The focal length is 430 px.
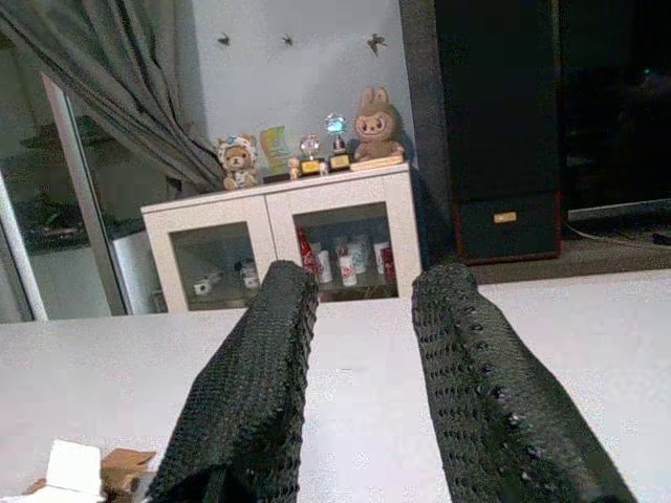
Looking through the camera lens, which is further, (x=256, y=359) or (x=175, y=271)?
(x=175, y=271)

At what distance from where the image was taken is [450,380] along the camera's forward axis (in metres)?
0.078

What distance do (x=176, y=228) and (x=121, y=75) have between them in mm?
612

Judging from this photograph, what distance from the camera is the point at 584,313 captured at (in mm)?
488

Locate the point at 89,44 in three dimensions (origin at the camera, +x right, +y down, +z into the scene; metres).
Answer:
(-0.805, -0.669, 1.381)

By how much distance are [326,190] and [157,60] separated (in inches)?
29.61

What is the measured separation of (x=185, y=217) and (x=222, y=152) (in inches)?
11.27

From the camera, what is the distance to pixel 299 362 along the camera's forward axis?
71 mm

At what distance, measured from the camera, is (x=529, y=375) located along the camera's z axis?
0.208 ft

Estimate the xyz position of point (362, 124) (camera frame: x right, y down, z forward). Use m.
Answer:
(0.076, -0.367, 1.246)

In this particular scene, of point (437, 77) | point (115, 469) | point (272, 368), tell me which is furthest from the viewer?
point (437, 77)

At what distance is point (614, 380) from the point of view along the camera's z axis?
0.356 metres

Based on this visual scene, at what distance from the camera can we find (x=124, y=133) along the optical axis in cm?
142.2

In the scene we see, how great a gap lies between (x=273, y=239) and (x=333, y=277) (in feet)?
0.660

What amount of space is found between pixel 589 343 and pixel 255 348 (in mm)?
449

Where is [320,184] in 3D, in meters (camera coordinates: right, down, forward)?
(-0.039, -0.158, 1.047)

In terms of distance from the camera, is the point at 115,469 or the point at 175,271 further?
the point at 175,271

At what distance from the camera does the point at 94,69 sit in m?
1.363

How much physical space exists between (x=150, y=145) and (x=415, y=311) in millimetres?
1509

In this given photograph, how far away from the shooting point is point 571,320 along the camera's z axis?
1.561 feet

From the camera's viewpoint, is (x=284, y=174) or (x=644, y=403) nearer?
(x=644, y=403)

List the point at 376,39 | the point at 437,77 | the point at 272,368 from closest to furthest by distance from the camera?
the point at 272,368 → the point at 437,77 → the point at 376,39

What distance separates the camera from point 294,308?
7.6 centimetres
